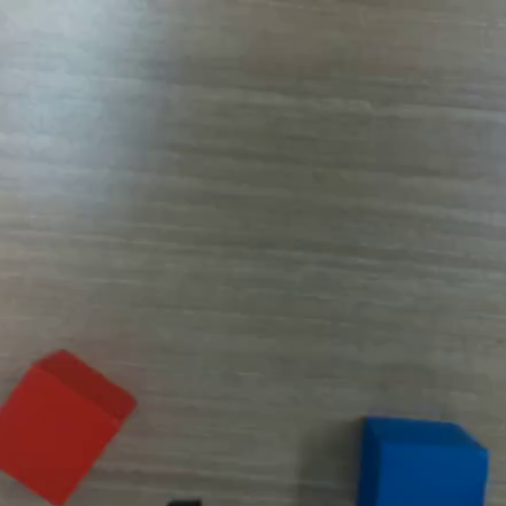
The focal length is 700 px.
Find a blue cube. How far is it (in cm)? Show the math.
Pixel: (423, 467)
Opposite edges: (359, 480), (485, 489)
Span in the image = √((485 − 359)² + (489 − 480)²) = 126 px
Actual span ≈ 3.3 cm
Distance from the camera = focal length × actual span / span in the image = 700 × 3.3 / 126 = 18.3 cm
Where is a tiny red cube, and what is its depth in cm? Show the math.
Pixel: (64, 412)
Opposite edges: (16, 477), (94, 371)
Span in the image = √((94 − 16)² + (477 − 371)²) = 132 px
Actual span ≈ 3.3 cm
Distance from the camera = focal length × actual span / span in the image = 700 × 3.3 / 132 = 17.5 cm
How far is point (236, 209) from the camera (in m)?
0.190
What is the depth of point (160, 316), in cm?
19.1
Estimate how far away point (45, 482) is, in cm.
16.8
